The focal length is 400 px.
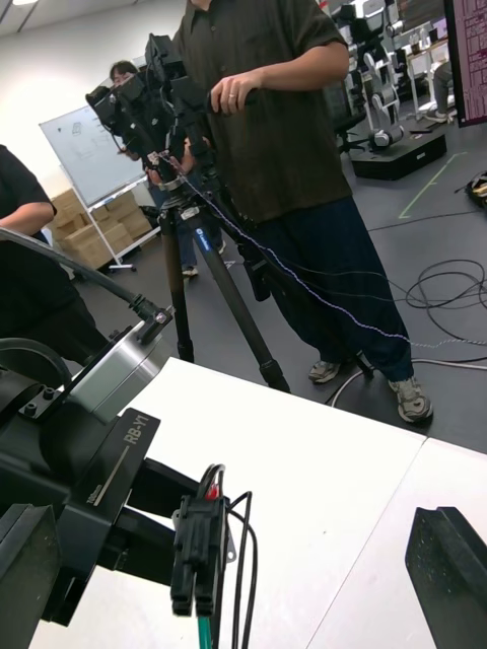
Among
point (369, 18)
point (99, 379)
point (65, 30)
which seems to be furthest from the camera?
point (65, 30)

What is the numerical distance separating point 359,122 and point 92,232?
3228mm

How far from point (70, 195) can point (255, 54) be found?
14.471 ft

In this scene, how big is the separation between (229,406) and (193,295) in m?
2.75

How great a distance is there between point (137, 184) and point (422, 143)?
9.991 ft

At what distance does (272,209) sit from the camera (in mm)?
1223

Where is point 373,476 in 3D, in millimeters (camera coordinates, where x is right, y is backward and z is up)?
(170, -497, -189)

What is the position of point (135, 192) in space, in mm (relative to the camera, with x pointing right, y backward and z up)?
(-1350, -5249, 1764)

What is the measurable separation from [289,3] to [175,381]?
95.0cm

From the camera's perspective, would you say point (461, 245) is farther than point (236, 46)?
Yes

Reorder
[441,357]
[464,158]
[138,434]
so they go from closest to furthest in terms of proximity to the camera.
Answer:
[138,434], [441,357], [464,158]

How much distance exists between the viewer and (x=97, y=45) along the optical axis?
15.734ft

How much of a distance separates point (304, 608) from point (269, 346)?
1930mm

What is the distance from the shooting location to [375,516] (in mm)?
454

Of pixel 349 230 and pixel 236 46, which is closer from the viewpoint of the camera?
pixel 236 46

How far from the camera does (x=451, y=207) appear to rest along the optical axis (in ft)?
8.72

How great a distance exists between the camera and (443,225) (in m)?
2.51

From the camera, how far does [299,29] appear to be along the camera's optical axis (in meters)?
0.96

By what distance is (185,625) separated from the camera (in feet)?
1.44

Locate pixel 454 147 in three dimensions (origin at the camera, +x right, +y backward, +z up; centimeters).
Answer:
(197.1, -359.8, 162.6)

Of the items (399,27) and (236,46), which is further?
(399,27)

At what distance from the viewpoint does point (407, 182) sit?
3352mm

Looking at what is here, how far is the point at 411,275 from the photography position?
220.6cm
